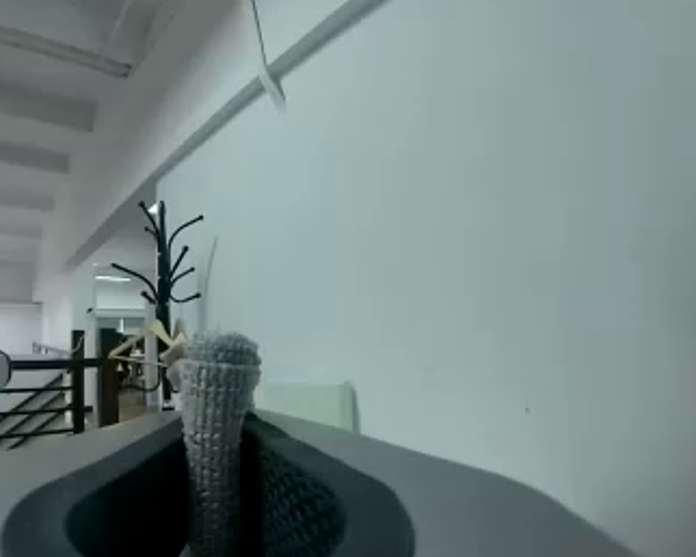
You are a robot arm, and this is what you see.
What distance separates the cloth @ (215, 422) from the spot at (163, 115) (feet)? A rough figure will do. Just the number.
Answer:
7
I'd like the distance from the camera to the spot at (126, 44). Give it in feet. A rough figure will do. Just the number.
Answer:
6
